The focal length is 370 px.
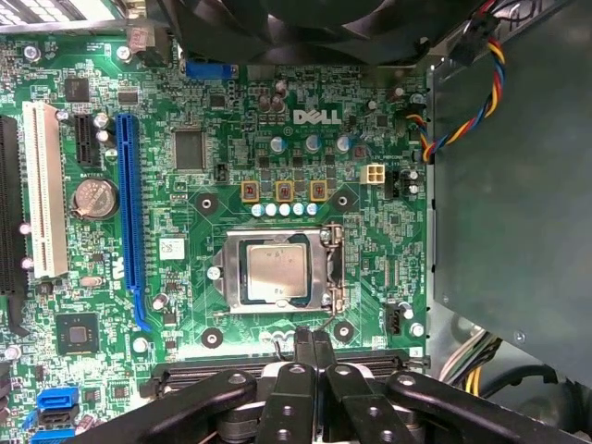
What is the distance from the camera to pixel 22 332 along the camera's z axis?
0.183 metres

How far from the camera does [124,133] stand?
7.30 inches

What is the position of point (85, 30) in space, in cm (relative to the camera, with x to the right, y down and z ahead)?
(-10.3, -9.9, 17.9)

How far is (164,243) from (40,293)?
0.069 meters

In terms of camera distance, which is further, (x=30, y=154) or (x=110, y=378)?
(x=110, y=378)

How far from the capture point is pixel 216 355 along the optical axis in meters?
0.207

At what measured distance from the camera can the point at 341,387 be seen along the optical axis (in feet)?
0.338

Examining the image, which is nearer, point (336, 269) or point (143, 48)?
point (143, 48)

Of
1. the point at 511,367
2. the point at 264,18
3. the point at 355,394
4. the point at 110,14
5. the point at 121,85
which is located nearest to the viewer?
the point at 355,394

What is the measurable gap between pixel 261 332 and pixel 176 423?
0.405 ft

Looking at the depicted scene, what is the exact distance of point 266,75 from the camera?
0.644ft

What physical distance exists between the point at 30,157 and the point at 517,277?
0.755 ft

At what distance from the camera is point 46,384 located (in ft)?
0.652

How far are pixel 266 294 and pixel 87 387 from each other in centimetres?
11.2

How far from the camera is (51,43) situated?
0.188 meters

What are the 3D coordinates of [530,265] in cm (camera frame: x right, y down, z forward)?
(9.3, 1.5, 14.3)

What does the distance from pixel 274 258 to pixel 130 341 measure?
0.302 feet

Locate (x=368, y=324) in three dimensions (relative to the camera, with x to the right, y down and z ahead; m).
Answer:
(0.043, 0.056, 0.214)

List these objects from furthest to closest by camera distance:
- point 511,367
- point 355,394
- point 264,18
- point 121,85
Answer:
1. point 511,367
2. point 121,85
3. point 264,18
4. point 355,394

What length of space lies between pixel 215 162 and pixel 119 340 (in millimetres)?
111

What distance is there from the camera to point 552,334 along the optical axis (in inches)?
5.22

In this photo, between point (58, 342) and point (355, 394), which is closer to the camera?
point (355, 394)

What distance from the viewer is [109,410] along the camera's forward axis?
0.203 meters
